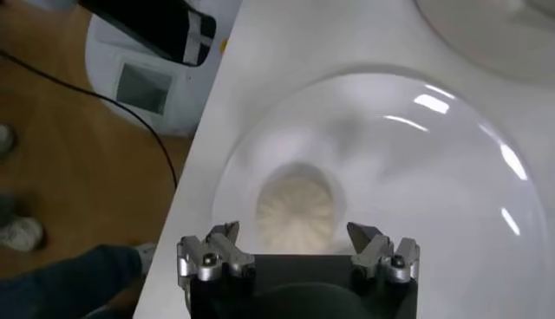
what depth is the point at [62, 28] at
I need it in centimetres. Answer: 118.7
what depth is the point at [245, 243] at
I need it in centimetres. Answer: 29.5
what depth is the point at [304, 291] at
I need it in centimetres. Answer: 13.3
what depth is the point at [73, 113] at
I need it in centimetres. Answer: 115.2
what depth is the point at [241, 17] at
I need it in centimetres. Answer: 33.4
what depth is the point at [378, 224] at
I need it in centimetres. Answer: 29.5
